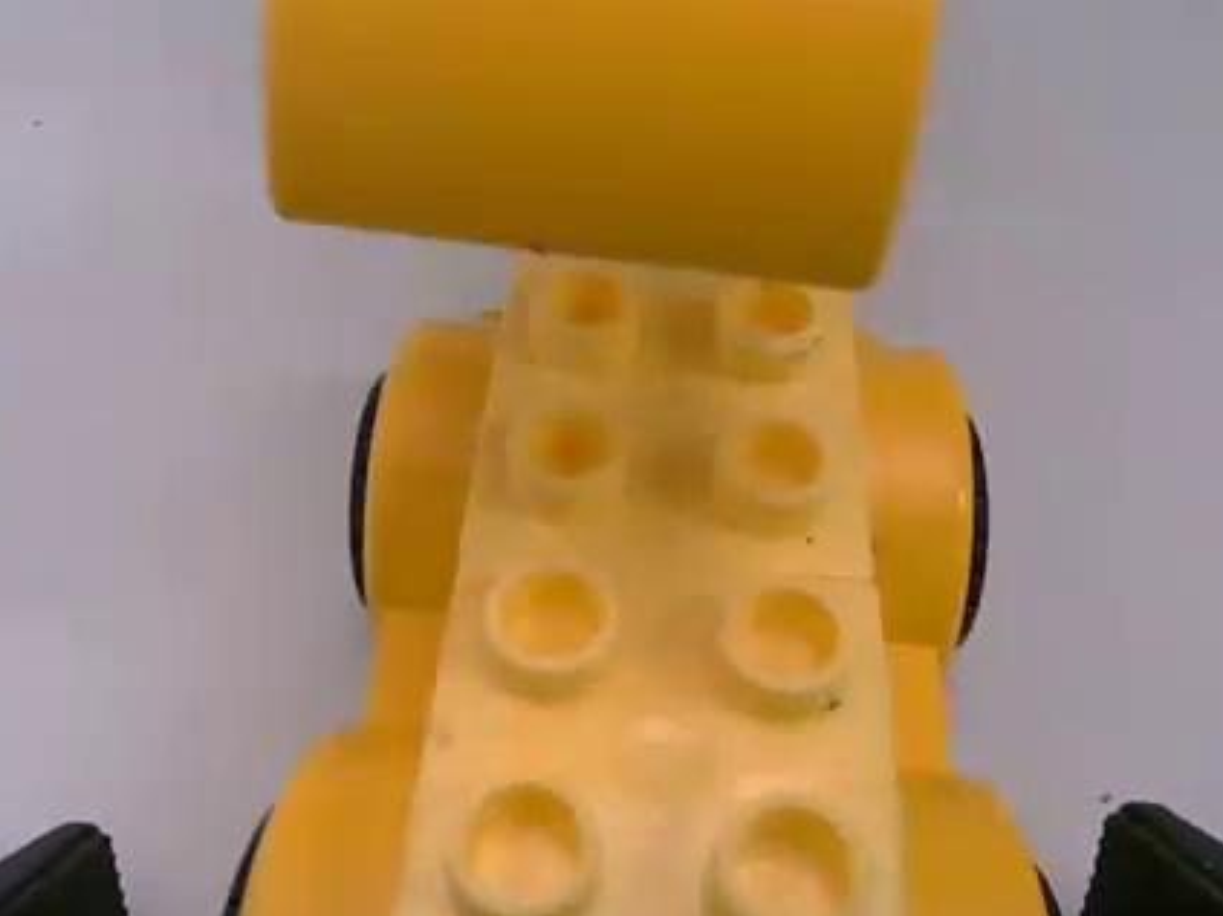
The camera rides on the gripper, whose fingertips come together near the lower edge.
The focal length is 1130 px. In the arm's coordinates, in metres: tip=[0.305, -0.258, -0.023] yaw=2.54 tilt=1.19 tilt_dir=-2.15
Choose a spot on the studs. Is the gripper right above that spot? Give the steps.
Studs: pixel (524, 853)
Where the gripper would land: (606, 876)
Error right in the picture ≈ -0.004 m
Error up in the picture ≈ -0.009 m (measured in the arm's xy plane; from this camera angle, the point appears above the landing spot)
Picture right, in the arm's axes = (cos(yaw), sin(yaw)) = (cos(2.54), sin(2.54)) = (-0.824, 0.566)
Picture up, in the arm's axes = (-sin(yaw), cos(yaw)) = (-0.566, -0.824)
Move = error right · picture right + error up · picture up = -0.004 · (-0.824, 0.566) + (-0.009) · (-0.566, -0.824) = (0.008, 0.005) m
Goal = tip + move = (0.305, -0.258) + (0.008, 0.005) = (0.313, -0.253) m
Distance to move = √(0.008² + 0.005²) = 0.009 m
Lined up (within 0.02 m)? 0.009 < 0.02, so yes
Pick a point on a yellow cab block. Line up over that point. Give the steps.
Yellow cab block: pixel (602, 21)
Where the gripper would land: (606, 876)
Error right in the picture ≈ 0.003 m
Error up in the picture ≈ 0.018 m
Picture right, in the arm's axes = (cos(yaw), sin(yaw)) = (cos(2.54), sin(2.54)) = (-0.824, 0.566)
Picture up, in the arm's axes = (-sin(yaw), cos(yaw)) = (-0.566, -0.824)
Move = error right · picture right + error up · picture up = 0.003 · (-0.824, 0.566) + 0.018 · (-0.566, -0.824) = (-0.013, -0.013) m
Goal = tip + move = (0.305, -0.258) + (-0.013, -0.013) = (0.292, -0.271) m
Distance to move = √((-0.013)² + (-0.013)²) = 0.018 m
Lined up to begin with (within 0.02 m)? 0.018 < 0.02, so yes
